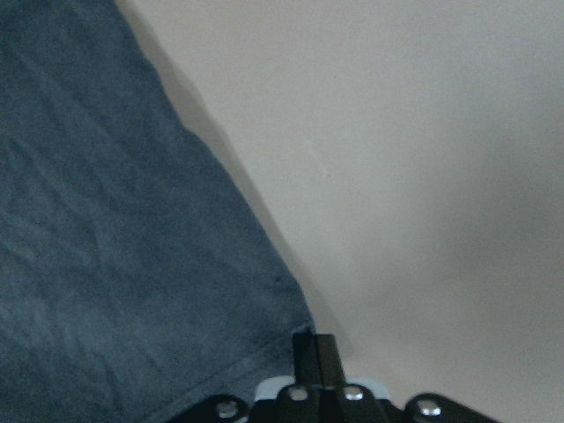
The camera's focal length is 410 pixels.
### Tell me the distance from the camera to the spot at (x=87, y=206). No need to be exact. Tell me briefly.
Approximately 16 cm.

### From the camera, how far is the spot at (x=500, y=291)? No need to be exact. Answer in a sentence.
I'd estimate 17 cm.

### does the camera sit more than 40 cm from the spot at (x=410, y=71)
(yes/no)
No.

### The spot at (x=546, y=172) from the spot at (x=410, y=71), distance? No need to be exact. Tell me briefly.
Around 7 cm.

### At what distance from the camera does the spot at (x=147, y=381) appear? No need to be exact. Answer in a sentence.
That's 17 cm.

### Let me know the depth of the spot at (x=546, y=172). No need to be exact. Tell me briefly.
Roughly 17 cm.

